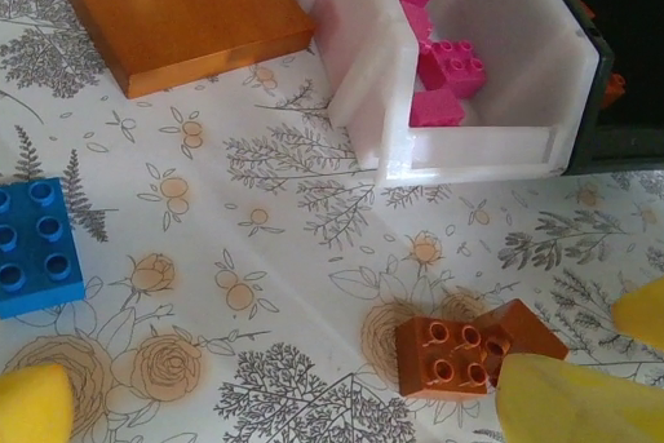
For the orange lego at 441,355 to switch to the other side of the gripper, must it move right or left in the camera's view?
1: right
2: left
2
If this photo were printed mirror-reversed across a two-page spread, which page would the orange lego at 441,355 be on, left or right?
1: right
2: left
2
